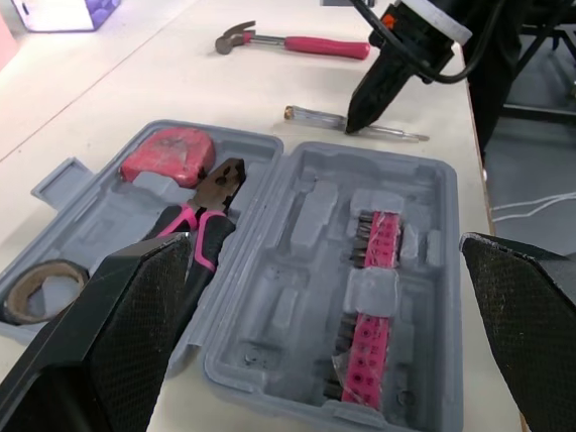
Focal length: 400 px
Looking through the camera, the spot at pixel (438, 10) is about 26.8 centimetres away.
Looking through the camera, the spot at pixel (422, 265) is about 23.5 centimetres away.
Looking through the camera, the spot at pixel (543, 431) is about 6.9 centimetres away.
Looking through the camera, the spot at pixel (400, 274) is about 23.0 centimetres away.
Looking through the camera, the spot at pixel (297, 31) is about 51.6 centimetres away.
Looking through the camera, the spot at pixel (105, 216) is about 26.6 centimetres away.
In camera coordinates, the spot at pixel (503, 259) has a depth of 8.5 centimetres.
